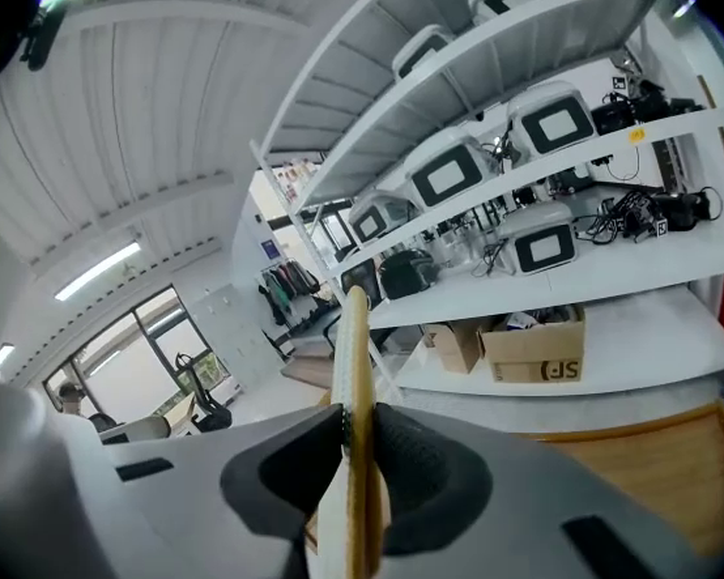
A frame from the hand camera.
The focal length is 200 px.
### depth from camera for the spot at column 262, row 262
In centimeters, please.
~401.7 cm

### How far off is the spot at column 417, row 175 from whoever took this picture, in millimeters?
~696 mm

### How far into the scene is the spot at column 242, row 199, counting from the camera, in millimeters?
~2541 mm

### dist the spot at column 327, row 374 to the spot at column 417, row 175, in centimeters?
~200.6 cm

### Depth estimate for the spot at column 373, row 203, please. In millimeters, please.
~989 mm

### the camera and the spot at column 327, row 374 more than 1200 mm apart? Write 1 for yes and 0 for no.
1

